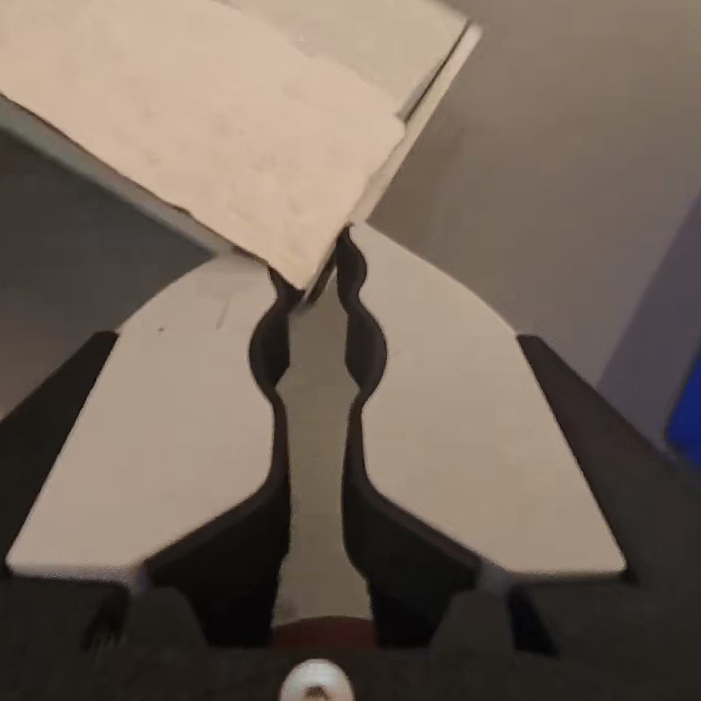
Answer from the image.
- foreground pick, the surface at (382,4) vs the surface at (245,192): The surface at (245,192)
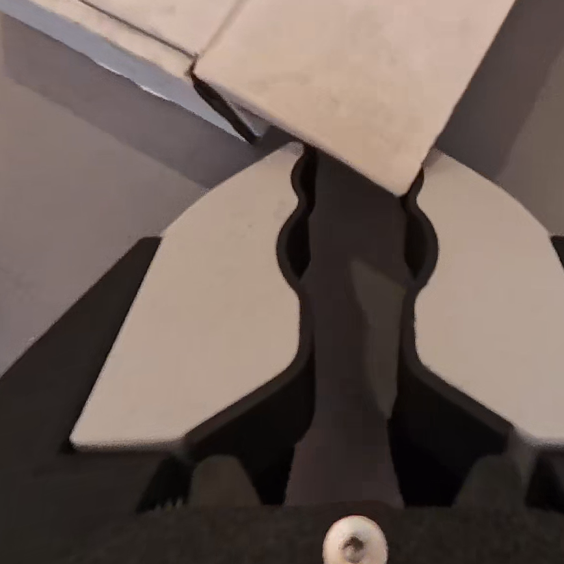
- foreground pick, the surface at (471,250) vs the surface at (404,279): The surface at (471,250)
